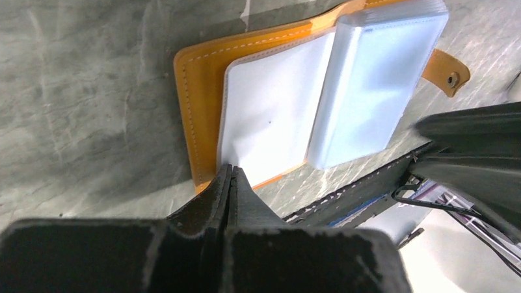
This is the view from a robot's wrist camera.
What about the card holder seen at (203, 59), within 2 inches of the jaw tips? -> Nope
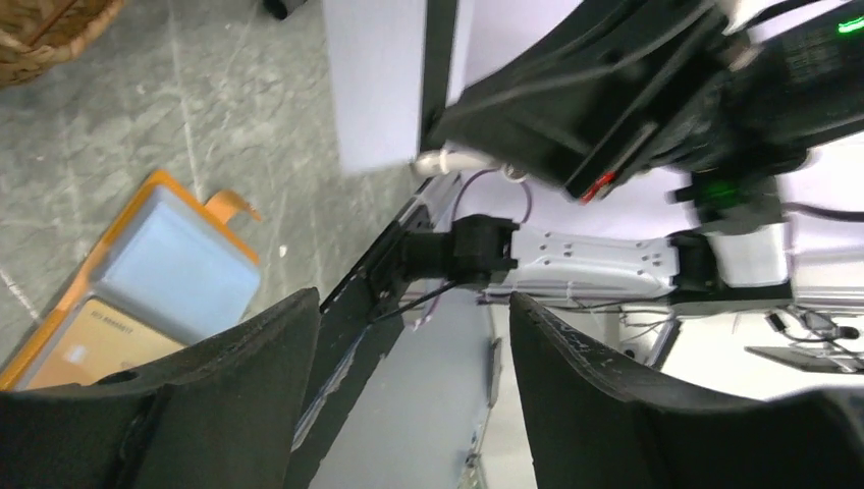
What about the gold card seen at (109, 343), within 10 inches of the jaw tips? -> Yep
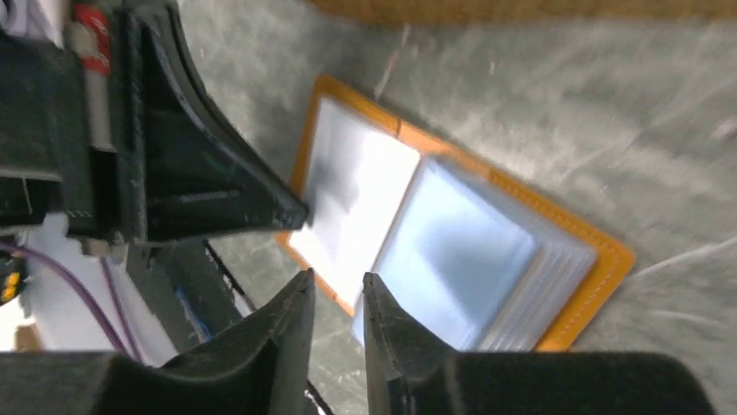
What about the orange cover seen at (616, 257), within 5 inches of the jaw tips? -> Yep
